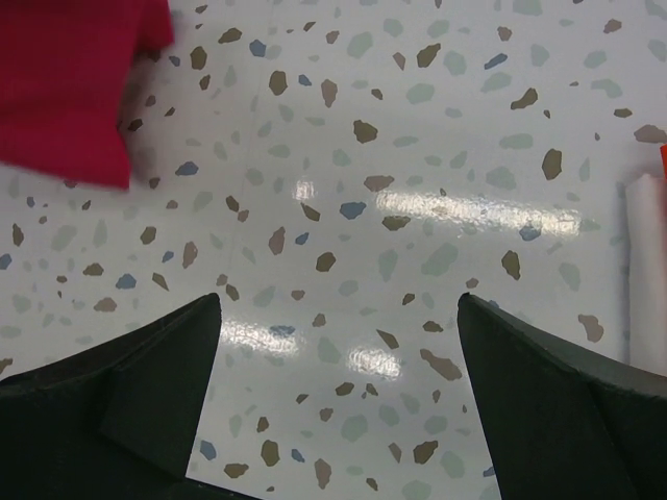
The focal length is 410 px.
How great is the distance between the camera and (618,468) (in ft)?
0.21

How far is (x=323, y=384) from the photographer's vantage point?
0.29 metres

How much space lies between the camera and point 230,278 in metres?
0.31

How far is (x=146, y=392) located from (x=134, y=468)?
1.6 cm

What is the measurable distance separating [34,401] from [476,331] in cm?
11.3

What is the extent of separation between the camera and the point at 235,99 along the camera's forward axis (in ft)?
1.02

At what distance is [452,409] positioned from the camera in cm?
27.4

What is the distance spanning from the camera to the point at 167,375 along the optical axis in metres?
0.10

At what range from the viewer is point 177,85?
1.058ft

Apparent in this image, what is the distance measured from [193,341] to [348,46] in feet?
0.83

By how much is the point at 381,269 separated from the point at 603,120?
0.17 metres

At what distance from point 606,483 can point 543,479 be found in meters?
0.02

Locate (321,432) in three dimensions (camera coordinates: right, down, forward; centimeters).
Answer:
(-1.4, 12.5, 29.0)

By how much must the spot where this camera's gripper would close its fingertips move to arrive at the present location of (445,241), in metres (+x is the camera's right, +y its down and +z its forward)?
(0.072, -0.028, 0.130)

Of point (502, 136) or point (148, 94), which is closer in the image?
point (502, 136)

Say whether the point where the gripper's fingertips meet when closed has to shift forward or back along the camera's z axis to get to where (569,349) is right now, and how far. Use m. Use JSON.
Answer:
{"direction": "back", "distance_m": 0.056}

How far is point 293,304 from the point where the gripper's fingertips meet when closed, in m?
0.15

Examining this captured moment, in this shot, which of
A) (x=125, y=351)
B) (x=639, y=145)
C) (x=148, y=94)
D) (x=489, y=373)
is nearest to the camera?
(x=125, y=351)

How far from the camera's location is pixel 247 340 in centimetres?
30.3

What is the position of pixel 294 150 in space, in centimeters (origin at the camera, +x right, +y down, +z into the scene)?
(-3.5, -7.8, 30.2)

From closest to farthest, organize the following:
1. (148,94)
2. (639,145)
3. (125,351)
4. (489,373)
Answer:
(125,351) → (489,373) → (639,145) → (148,94)

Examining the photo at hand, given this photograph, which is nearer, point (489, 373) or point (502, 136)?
point (489, 373)

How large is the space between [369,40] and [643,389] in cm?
29.1

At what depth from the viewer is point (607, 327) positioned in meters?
0.26

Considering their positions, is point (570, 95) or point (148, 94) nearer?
point (570, 95)

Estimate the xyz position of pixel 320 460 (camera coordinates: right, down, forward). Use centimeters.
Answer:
(-1.5, 14.5, 28.9)

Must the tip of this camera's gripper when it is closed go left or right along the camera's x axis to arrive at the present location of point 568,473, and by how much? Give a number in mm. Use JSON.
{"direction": "right", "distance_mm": 45}
